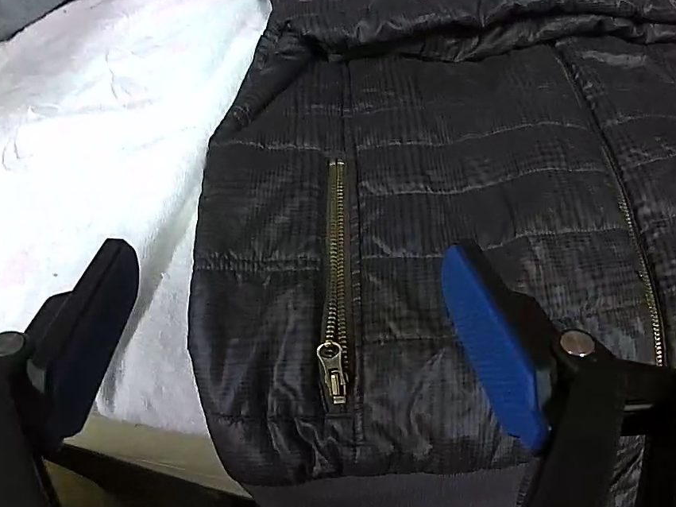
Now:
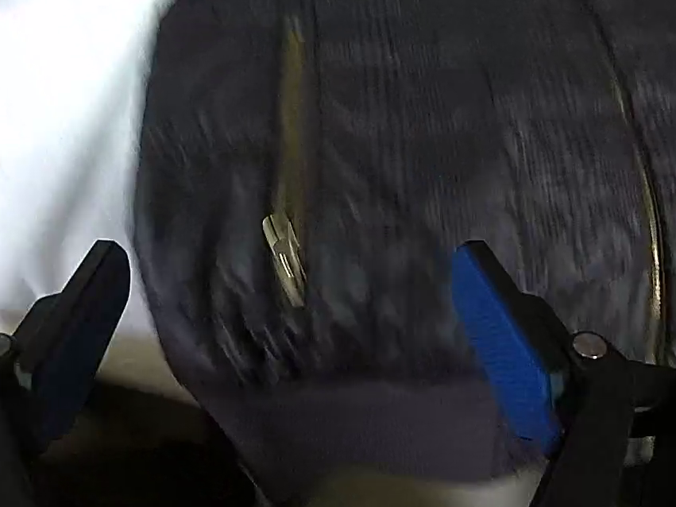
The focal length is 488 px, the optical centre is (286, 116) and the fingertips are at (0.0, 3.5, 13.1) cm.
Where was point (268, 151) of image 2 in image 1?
[314, 272]
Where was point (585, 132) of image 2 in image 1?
[595, 249]
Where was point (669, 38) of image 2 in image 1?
[673, 152]
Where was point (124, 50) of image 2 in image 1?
[176, 174]
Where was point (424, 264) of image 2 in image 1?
[453, 371]
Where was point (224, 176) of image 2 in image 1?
[276, 297]
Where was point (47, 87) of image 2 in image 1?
[101, 203]
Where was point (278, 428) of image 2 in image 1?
out of view
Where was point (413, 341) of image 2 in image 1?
[443, 436]
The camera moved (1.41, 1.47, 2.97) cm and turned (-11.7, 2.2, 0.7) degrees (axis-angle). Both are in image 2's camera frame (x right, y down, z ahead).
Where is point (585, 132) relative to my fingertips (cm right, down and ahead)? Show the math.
In image 1: (595, 249)
Lens distortion: too large to triangulate
Estimated depth ~ 19.3 cm
Right of the camera ~ 13.7 cm
Down from the camera ~ 0.7 cm
From the fingertips = (right, down, depth) - fingertips = (13.7, 0.7, 19.3) - (0.0, 3.5, 13.1) = (13.7, -2.8, 6.2) cm
Between the fingers? no
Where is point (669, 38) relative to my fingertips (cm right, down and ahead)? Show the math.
In image 1: (673, 152)
Lens distortion: too large to triangulate
Estimated depth ~ 21.8 cm
Right of the camera ~ 22.4 cm
Down from the camera ~ -4.6 cm
From the fingertips = (right, down, depth) - fingertips = (22.4, -4.6, 21.8) - (0.0, 3.5, 13.1) = (22.4, -8.1, 8.7) cm
Between the fingers? no
